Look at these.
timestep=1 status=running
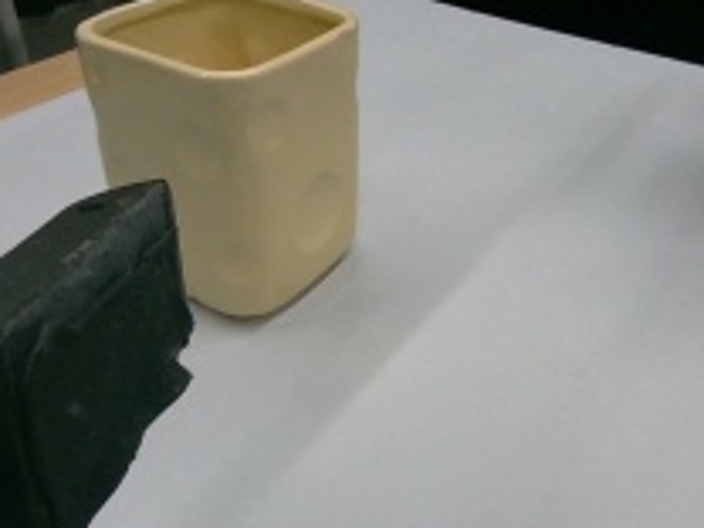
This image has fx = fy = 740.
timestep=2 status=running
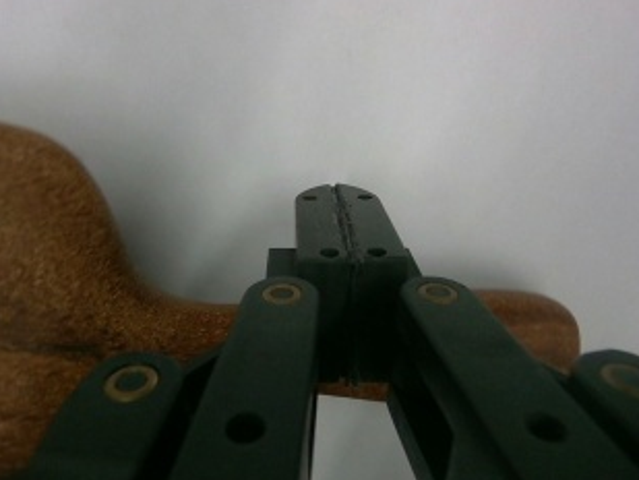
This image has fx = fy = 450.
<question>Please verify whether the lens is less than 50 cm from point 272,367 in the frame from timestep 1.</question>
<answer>Yes</answer>
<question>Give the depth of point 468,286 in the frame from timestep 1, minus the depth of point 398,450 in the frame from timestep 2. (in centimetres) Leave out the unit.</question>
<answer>19.9</answer>
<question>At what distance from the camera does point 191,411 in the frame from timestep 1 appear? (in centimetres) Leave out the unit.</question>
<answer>27.5</answer>
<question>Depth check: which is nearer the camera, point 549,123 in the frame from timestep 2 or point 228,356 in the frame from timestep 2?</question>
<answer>point 228,356 in the frame from timestep 2</answer>
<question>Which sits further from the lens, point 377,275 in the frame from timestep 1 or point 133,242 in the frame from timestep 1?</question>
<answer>point 377,275 in the frame from timestep 1</answer>
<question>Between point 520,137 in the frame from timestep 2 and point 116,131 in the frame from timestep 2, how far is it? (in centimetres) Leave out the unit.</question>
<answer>10.6</answer>
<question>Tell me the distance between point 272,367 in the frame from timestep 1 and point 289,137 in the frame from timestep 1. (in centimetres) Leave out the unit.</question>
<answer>8.9</answer>
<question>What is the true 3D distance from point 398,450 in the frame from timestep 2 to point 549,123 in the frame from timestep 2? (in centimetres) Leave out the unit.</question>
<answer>10.1</answer>
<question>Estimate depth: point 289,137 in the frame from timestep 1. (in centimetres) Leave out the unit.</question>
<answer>26.6</answer>
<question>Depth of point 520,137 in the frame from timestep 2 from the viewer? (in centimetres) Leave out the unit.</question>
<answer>12.4</answer>
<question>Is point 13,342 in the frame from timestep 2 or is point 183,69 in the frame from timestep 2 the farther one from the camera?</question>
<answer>point 183,69 in the frame from timestep 2</answer>
